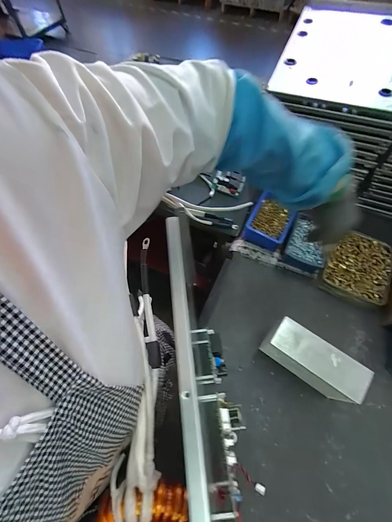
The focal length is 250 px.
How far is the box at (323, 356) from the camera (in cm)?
46.4
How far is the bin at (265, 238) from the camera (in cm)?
63.6
